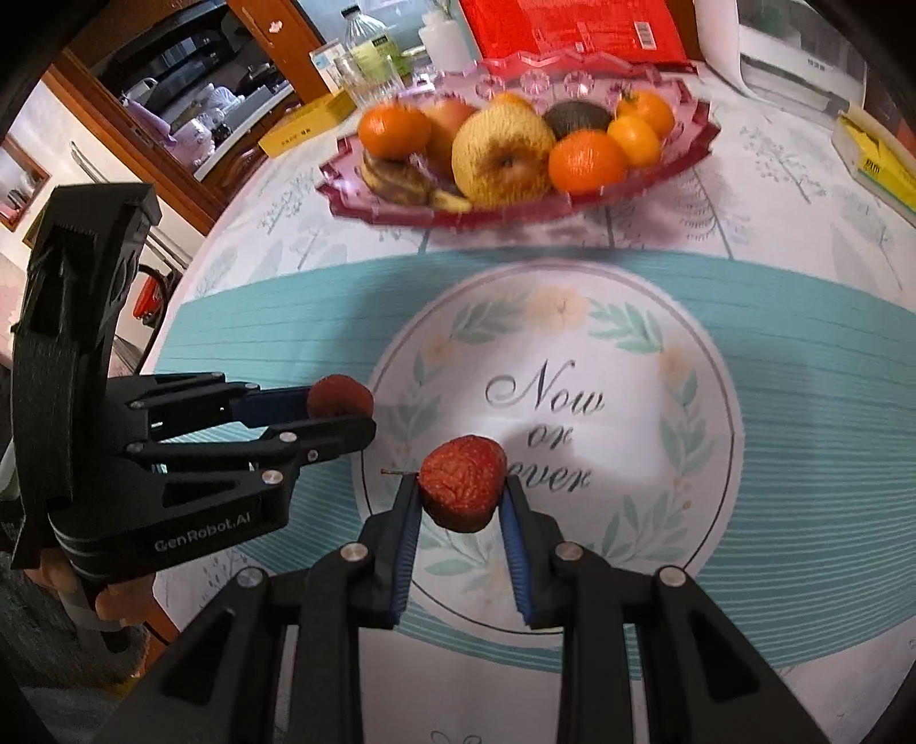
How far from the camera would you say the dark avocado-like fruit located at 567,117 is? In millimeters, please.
164
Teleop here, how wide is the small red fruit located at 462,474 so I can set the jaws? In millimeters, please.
27
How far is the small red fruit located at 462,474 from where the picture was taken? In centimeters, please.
10.4
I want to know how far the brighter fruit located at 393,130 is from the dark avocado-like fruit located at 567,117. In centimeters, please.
11.0
